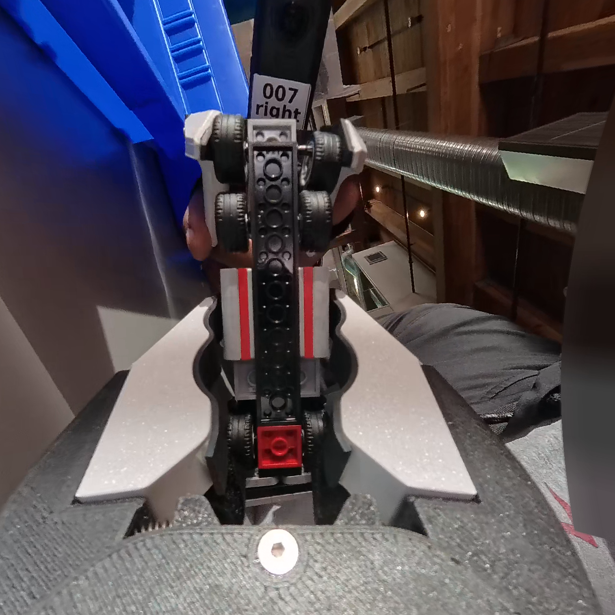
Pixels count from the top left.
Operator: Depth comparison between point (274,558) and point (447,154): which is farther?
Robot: Point (447,154)
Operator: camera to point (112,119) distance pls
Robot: 22.7 cm
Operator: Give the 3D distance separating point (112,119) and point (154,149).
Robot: 8.6 cm
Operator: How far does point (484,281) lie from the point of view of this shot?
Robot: 472.4 cm
